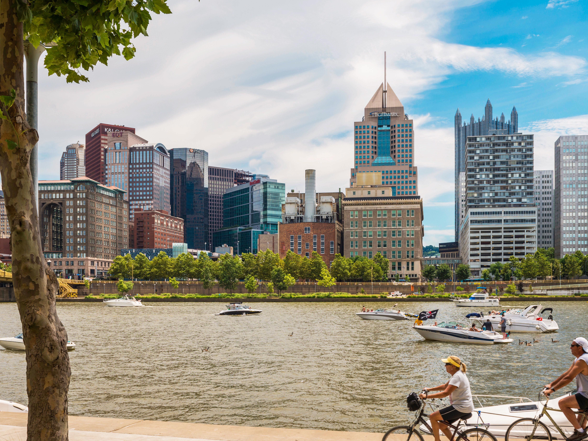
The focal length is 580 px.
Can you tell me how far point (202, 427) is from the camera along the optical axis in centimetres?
1303

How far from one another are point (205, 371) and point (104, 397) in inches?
302

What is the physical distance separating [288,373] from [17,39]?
2512 centimetres

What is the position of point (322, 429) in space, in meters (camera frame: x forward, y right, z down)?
(16.57, 0.82, 6.01)

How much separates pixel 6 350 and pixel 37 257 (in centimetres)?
3978

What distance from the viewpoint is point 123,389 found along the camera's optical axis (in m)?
25.4

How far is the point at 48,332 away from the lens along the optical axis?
643cm

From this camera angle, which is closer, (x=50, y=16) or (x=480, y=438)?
(x=50, y=16)

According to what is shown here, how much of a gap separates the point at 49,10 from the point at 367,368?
2732 centimetres

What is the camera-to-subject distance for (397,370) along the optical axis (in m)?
30.4

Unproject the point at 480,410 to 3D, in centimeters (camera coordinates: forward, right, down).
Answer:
(1386, 444, 455)

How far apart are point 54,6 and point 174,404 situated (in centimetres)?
1829

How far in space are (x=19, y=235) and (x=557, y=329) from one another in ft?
182

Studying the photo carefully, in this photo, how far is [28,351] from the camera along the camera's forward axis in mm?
6401

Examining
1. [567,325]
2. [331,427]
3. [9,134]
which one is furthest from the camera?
[567,325]

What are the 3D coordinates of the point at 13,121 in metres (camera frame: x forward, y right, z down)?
(6.19, -3.05, -1.07)

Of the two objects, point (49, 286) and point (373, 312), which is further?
point (373, 312)

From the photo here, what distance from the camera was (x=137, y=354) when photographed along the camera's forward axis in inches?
1489

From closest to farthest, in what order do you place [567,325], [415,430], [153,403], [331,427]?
1. [415,430]
2. [331,427]
3. [153,403]
4. [567,325]

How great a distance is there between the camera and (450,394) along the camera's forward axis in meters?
10.3

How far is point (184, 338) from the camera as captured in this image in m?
48.7

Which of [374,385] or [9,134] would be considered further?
[374,385]

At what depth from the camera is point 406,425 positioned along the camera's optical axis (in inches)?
531
